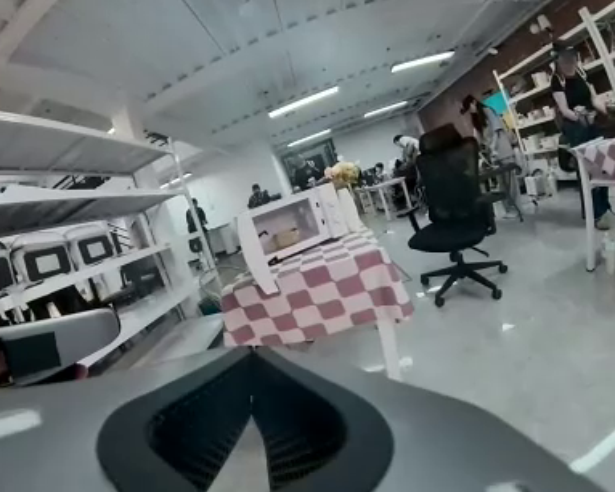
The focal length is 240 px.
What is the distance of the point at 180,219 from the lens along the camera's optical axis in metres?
5.046

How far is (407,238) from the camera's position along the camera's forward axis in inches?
134.23

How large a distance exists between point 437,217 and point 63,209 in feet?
8.727

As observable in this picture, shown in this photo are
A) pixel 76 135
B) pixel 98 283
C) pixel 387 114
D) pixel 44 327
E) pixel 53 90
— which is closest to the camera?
pixel 44 327

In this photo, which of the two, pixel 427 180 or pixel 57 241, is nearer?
pixel 57 241

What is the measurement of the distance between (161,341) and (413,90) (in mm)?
6694

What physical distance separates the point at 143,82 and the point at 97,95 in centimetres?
58.3

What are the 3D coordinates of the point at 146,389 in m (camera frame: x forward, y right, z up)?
(0.058, -0.047, -0.045)

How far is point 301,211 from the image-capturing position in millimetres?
1171

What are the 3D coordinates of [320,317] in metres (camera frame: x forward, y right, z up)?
(0.851, 0.049, -0.251)

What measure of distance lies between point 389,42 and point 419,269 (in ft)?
11.402

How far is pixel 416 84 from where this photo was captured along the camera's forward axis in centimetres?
496.5

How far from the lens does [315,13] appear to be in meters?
2.062

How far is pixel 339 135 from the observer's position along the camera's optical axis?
209.44 inches

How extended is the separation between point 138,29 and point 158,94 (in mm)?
1134

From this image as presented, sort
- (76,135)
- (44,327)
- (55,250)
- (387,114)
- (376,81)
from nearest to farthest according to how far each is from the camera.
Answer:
(44,327), (55,250), (76,135), (376,81), (387,114)

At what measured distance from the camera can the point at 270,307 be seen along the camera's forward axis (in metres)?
0.865

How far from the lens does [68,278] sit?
31.18 inches

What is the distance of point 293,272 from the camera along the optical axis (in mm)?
838

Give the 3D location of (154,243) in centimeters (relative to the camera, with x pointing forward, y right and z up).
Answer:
(219.2, -156.8, 1.2)

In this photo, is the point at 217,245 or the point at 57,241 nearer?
the point at 57,241

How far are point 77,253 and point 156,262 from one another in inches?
53.83

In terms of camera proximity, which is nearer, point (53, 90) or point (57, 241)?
point (57, 241)
